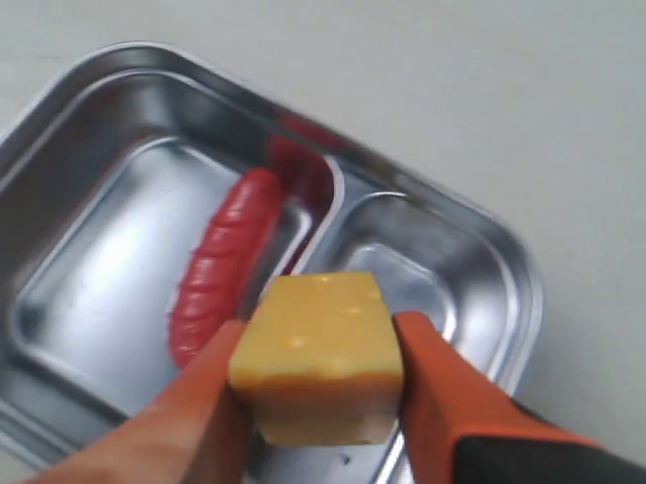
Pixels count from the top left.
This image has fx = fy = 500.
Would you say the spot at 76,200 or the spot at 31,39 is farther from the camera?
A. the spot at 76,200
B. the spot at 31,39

B

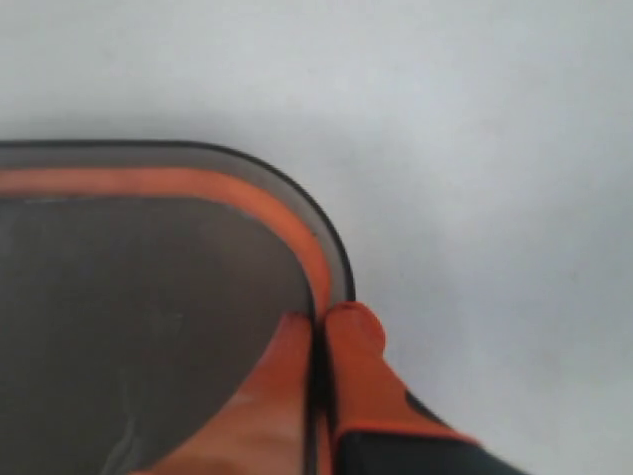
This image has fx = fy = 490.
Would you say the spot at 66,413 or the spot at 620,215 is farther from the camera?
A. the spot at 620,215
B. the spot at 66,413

A

